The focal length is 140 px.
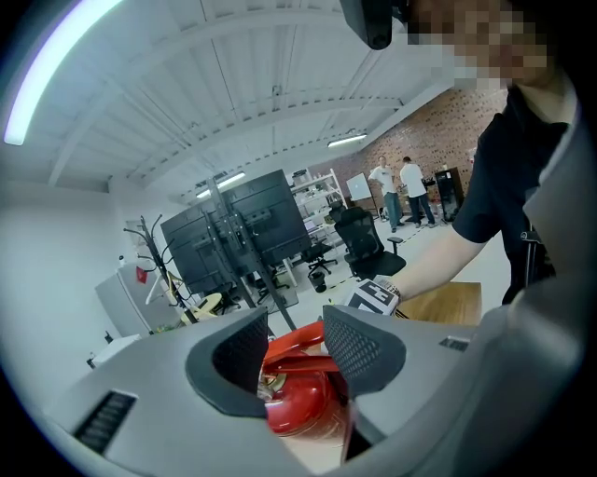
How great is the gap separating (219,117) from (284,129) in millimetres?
1393

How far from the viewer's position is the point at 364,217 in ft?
5.535

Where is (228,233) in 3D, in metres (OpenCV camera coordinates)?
(-0.487, -0.002, 0.987)

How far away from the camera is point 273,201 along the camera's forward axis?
1102 millimetres

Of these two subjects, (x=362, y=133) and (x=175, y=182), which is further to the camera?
(x=362, y=133)

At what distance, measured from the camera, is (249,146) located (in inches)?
104.33

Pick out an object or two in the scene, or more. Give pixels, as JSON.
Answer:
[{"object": "red lever handle", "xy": [296, 339]}]

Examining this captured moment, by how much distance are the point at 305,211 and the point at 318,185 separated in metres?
0.803

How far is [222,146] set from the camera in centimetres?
221.1

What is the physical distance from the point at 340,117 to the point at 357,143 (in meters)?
1.982

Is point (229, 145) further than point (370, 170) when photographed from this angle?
No

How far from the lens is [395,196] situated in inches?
115.88

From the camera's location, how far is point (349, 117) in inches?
106.00

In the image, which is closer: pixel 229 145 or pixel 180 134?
pixel 180 134

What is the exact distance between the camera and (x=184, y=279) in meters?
1.050

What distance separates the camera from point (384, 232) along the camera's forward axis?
3.219 meters

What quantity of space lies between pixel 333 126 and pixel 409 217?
313.8 centimetres

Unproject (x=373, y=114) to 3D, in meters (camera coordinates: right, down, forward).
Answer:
(2.046, -3.078, 2.663)
